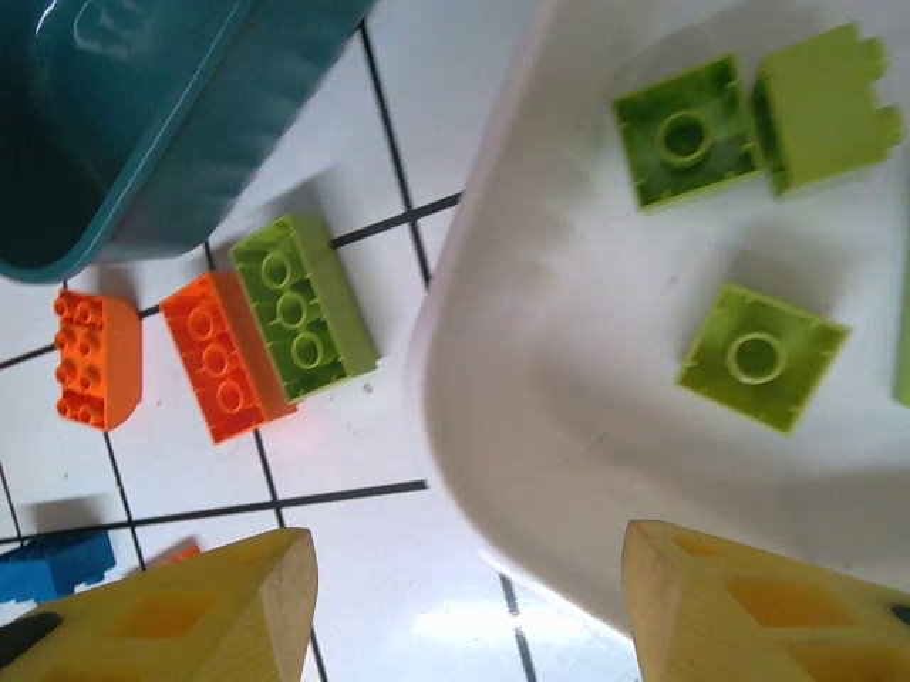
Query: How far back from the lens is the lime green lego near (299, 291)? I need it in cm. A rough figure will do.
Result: It's roughly 21 centimetres from the lens.
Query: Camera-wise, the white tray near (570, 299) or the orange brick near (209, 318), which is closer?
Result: The white tray is closer.
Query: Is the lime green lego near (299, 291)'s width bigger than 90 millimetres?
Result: no
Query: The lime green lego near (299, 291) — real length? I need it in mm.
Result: I'd guess 62 millimetres.
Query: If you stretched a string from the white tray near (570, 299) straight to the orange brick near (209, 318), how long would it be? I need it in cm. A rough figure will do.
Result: approx 14 centimetres
